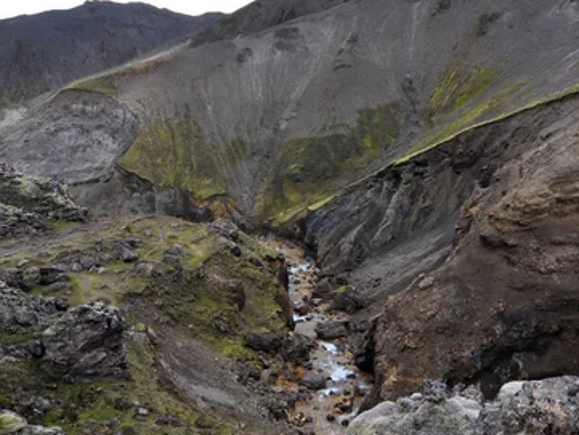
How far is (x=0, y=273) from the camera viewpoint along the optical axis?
38.8m

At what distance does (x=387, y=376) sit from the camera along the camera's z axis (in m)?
35.2

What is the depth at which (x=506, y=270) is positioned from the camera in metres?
36.3

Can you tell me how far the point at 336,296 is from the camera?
191ft

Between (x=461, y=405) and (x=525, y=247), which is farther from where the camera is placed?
(x=525, y=247)

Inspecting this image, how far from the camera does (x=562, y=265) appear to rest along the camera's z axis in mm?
34704

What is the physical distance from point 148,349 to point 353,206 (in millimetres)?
42990

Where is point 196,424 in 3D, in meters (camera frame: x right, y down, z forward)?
(-4.09, 9.17, 26.21)

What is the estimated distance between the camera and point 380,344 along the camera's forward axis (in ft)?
124

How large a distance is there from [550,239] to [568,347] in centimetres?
703

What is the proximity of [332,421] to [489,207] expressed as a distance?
1908 cm

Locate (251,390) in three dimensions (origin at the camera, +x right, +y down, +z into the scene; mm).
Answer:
(-2327, 10693, 36203)

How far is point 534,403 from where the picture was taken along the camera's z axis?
1201 cm

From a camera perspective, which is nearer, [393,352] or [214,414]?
[214,414]

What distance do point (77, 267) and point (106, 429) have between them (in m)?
23.0

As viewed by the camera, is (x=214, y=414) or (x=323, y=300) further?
(x=323, y=300)

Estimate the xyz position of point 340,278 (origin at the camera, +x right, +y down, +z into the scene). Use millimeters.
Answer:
(5682, 6606, 62469)

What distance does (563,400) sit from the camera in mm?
11846

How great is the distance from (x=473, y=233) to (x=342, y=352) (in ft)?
46.7

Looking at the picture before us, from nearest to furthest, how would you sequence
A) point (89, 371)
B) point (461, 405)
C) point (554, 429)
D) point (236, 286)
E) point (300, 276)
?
point (554, 429), point (461, 405), point (89, 371), point (236, 286), point (300, 276)

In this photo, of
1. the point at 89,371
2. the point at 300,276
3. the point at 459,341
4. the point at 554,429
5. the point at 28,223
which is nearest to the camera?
the point at 554,429

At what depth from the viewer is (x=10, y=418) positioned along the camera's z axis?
64.8ft

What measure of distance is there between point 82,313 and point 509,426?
2250cm
